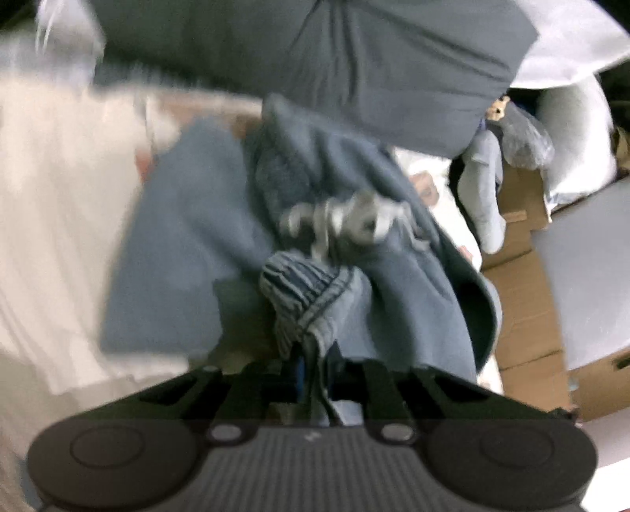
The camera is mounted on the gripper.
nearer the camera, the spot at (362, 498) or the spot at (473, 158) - The spot at (362, 498)
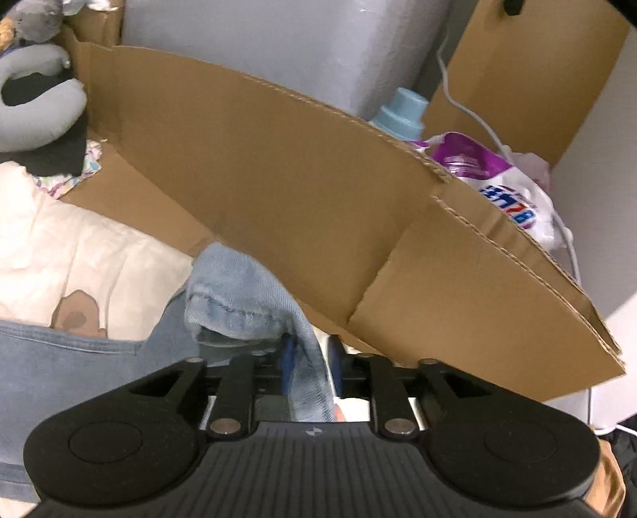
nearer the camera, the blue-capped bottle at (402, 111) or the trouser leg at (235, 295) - The trouser leg
